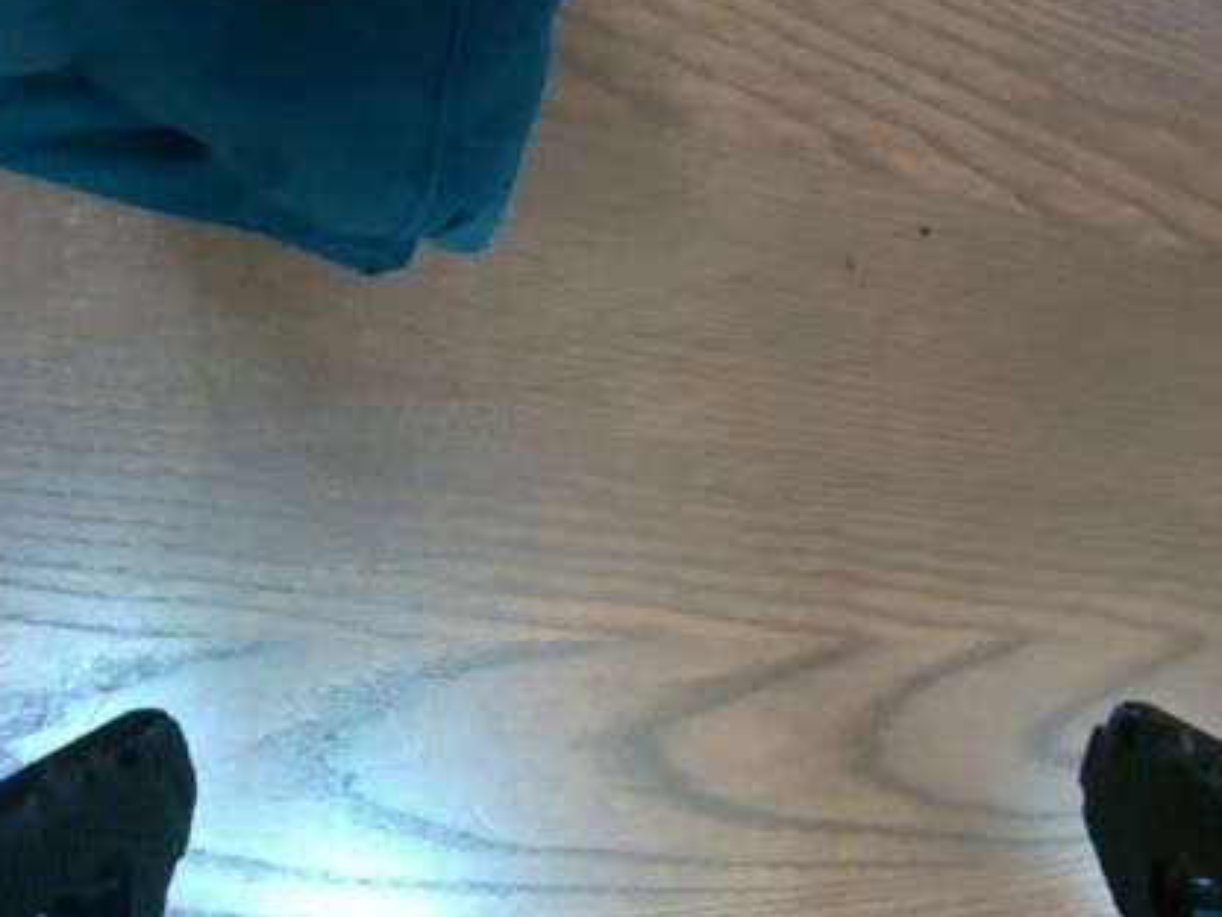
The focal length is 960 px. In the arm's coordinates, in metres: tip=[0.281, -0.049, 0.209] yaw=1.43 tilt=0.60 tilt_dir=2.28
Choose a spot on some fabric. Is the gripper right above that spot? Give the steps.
Fabric: pixel (239, 54)
Where the gripper would land: (347, 511)
Gap right in the image ~ -0.033 m
Gap up in the image ~ 0.107 m
Image right, in the arm's axes = (cos(yaw), sin(yaw)) = (cos(1.43), sin(1.43)) = (0.140, 0.990)
Image up, in the arm's axes = (-sin(yaw), cos(yaw)) = (-0.990, 0.140)
Move = gap right * image right + gap up * image up = -0.033 * (0.140, 0.990) + 0.107 * (-0.990, 0.140) = (-0.111, -0.018) m
New position = tip + move = (0.281, -0.049) + (-0.111, -0.018) = (0.170, -0.067) m
Distance to move = sqrt((-0.111)**2 + (-0.018)**2) = 0.112 m
Lined up (within 0.02 m)? 0.112 >= 0.02, so no
